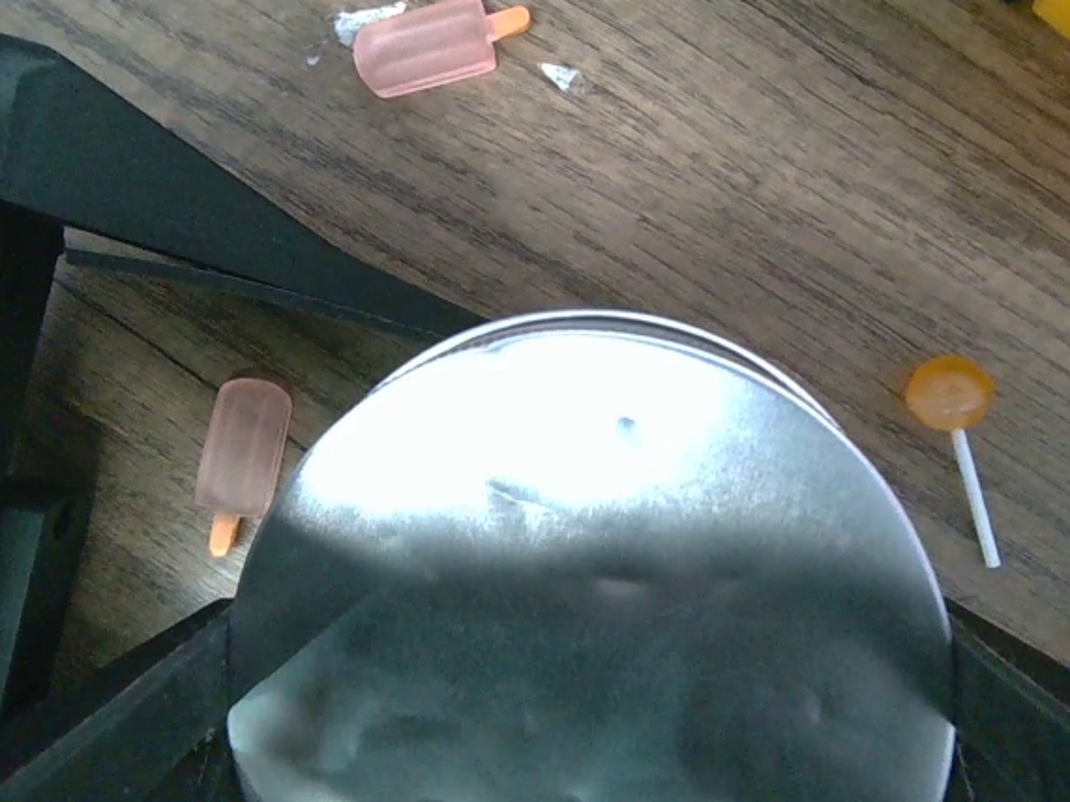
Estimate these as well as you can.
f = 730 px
Q1. If the orange lollipop located at (951, 390) got shoved toward the pink popsicle-shaped candy located at (439, 44), would it move to the right from the camera's view?
A1. no

Q2. To make the pink popsicle-shaped candy located at (439, 44) bump the orange lollipop located at (951, 390) by a sideways shove, should the shove go rightward or leftward, as the camera sees it?
A2. rightward

